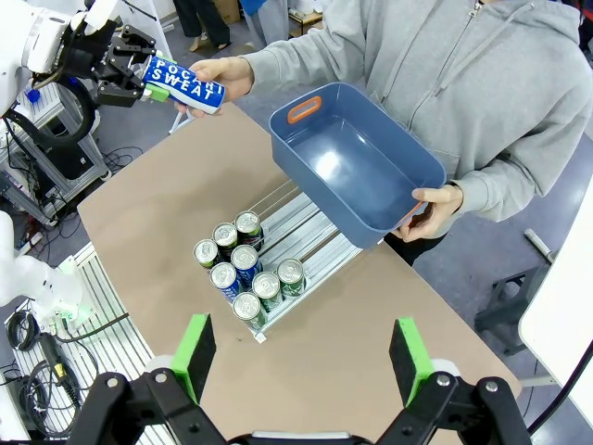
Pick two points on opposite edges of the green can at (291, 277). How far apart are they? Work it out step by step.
Actual span ≈ 4.7 cm
Opposite edges: (279, 280), (304, 275)
Span in pixels = √((304 - 279)² + (280 - 275)²) = 25 px
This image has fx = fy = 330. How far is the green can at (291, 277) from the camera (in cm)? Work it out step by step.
Distance = focal length · actual span / span in pixels = 330 · 4.7 / 25 = 62.0 cm
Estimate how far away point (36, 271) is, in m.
0.693
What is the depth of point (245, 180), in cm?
87.8
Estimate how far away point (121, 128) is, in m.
2.169
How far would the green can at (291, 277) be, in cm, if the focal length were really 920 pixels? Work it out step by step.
Distance = focal length · actual span / span in pixels = 920 · 4.7 / 25 = 173.0 cm
